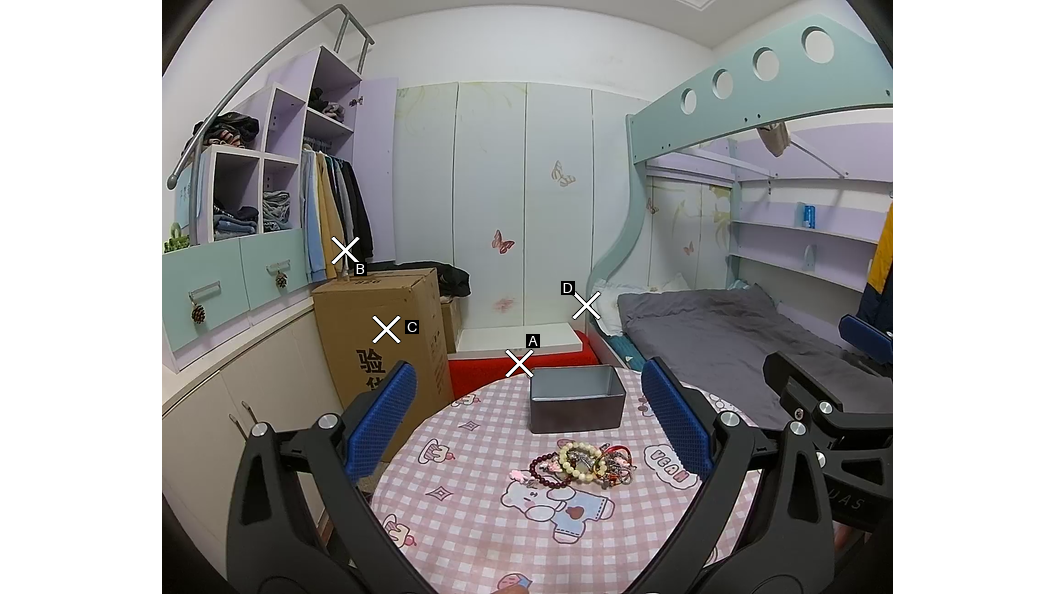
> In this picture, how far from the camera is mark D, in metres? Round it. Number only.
1.7
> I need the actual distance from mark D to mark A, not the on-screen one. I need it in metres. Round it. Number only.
0.6
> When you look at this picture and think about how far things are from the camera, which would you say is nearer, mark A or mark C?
mark C
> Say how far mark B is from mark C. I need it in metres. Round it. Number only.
0.5
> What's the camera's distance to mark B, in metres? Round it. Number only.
1.1
